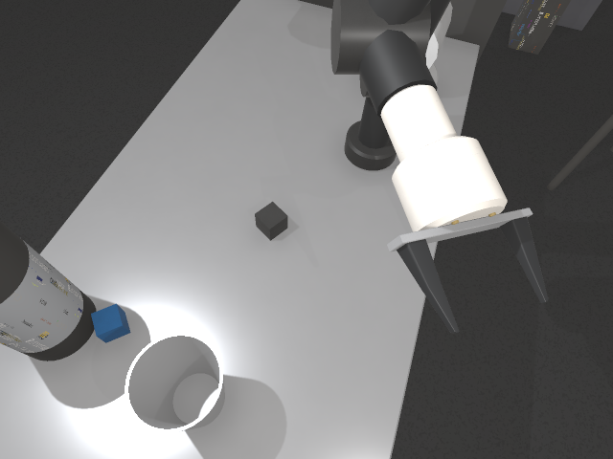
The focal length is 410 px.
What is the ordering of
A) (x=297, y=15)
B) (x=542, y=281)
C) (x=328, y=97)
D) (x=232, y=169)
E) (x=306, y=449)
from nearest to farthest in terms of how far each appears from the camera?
(x=542, y=281), (x=306, y=449), (x=232, y=169), (x=328, y=97), (x=297, y=15)

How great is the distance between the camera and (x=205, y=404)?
1.494ft

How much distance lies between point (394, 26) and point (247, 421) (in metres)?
0.418

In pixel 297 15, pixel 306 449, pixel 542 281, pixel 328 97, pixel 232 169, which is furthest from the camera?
pixel 297 15

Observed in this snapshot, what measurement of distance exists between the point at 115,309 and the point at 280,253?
21.5 centimetres

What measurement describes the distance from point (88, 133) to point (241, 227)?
129.2 centimetres

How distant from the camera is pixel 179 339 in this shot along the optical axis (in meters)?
0.392

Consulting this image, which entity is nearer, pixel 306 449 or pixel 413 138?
pixel 413 138

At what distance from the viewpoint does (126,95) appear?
1681mm

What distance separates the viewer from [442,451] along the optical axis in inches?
41.87

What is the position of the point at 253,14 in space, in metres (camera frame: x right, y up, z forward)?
(-0.110, 0.444, 0.839)

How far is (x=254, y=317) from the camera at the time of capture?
512 millimetres

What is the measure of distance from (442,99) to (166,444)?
26.76 inches

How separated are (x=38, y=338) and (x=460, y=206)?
0.425 m

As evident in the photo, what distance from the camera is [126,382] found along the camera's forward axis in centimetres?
36.1

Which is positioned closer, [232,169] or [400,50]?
[400,50]

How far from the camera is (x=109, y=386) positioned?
0.464 m

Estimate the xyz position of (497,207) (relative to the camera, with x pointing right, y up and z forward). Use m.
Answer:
(0.128, 0.014, 0.273)

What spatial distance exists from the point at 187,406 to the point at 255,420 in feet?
0.254

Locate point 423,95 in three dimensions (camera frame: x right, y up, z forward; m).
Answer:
(0.086, 0.099, 0.297)

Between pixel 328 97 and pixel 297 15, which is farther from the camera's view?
pixel 297 15

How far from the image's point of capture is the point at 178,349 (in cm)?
40.9

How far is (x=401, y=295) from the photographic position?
537mm
